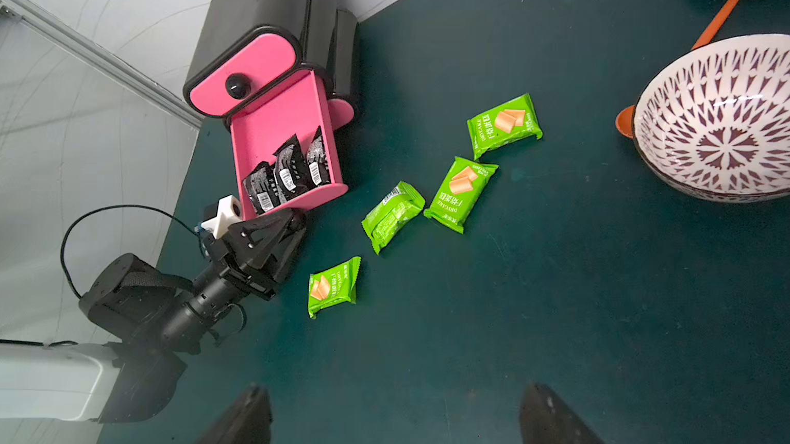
Say how far the tool tip is from the black packet at <317, 160>. (in m) 0.391
Say how far the tool tip is from the patterned white bowl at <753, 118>. (in m) 0.336
